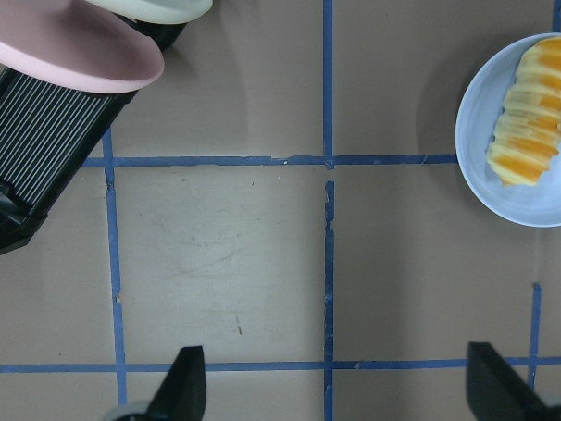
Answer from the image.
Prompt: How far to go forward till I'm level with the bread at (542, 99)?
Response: The bread at (542, 99): 27.9 cm.

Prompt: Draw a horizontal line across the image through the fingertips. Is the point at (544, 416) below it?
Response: Yes.

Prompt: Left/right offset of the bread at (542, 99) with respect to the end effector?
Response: About 22.4 cm right.

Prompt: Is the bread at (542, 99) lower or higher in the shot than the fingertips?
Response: The bread at (542, 99) is higher in the shot.

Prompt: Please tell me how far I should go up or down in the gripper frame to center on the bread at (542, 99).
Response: Move 12.7 cm up.

